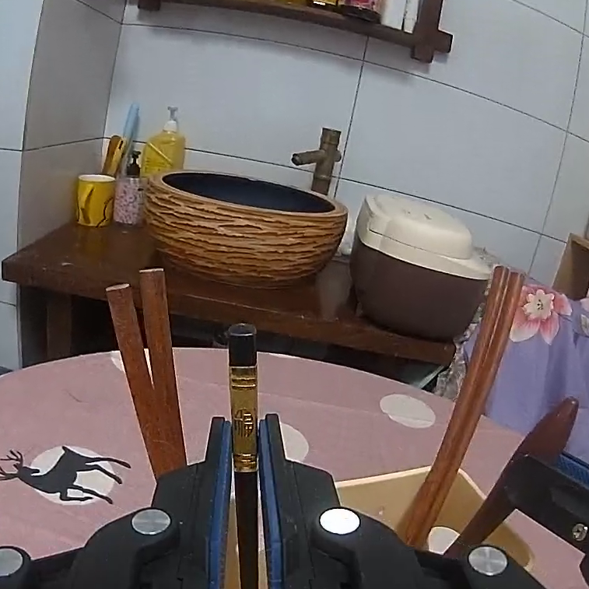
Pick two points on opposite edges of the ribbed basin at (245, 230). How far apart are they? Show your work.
Actual size: about 35.6 cm
Edge pixels: (141, 214), (338, 248)
Apparent size = sqrt((338 - 141)^2 + (248 - 214)^2) = 200 px
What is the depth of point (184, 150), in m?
1.097
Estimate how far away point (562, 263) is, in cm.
113.5
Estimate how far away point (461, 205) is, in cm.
111.6
